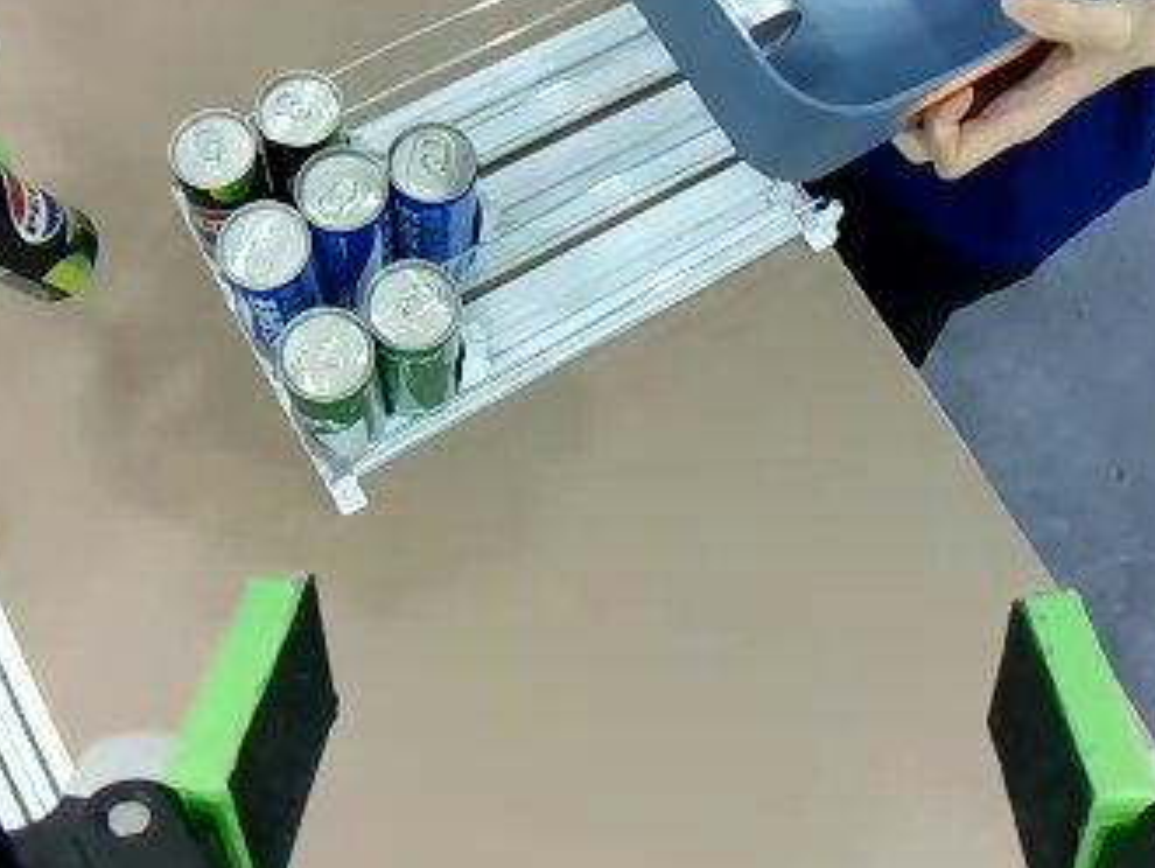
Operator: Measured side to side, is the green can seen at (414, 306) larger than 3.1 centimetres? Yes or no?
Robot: yes
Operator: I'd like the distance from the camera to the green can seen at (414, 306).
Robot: 66 centimetres
